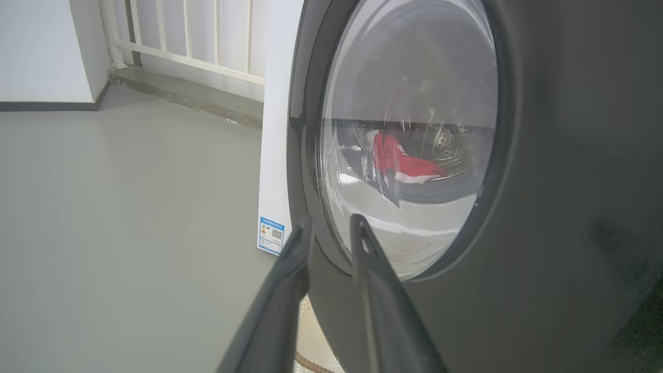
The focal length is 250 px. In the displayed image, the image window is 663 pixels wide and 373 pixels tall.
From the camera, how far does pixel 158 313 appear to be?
1.768 feet

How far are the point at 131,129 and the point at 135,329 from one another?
1.027 metres

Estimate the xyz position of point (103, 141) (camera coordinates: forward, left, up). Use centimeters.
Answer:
(106.4, 97.9, 16.9)

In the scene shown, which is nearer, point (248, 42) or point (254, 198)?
point (254, 198)

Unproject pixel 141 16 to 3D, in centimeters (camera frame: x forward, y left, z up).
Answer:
(117.3, 90.6, 78.8)

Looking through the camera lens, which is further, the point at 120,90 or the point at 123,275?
the point at 120,90

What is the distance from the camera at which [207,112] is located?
134.1 cm

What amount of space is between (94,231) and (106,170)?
336 mm

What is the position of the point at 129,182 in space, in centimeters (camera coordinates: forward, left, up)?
(87.0, 70.2, -0.7)

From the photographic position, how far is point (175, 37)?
1203 mm

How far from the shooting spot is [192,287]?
60.5 centimetres

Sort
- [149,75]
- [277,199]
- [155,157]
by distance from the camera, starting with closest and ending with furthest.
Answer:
[277,199] < [155,157] < [149,75]

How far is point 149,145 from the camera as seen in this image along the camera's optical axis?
1083 mm

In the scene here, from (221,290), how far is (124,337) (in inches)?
7.90

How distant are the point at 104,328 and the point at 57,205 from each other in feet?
1.578

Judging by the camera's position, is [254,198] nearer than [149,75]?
Yes

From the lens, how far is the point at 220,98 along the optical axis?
1.305 metres

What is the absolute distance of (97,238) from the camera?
2.170 feet

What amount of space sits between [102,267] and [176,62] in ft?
3.708

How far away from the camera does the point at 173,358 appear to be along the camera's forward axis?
47.4cm

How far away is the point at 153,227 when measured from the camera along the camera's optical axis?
731 mm

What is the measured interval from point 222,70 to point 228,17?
0.786ft

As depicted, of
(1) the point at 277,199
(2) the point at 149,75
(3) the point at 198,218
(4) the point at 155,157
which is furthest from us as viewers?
(2) the point at 149,75
